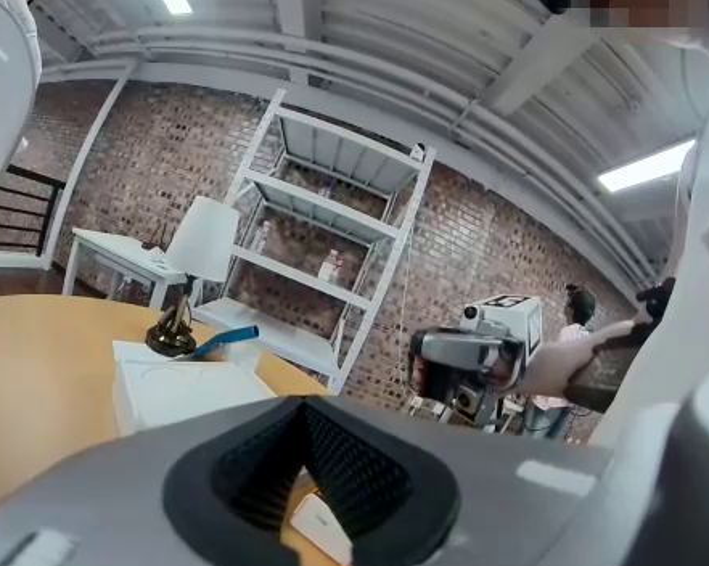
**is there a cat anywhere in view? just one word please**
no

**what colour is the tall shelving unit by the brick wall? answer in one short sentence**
the shelving unit is white.

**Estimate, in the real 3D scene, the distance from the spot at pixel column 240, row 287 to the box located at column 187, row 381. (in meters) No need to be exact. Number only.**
1.6

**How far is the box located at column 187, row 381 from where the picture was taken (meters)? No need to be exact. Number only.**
0.3

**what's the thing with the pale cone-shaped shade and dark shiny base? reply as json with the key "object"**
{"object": "lamp"}

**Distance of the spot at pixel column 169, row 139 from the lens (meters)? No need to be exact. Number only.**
1.7

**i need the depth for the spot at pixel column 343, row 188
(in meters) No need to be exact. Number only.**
1.9

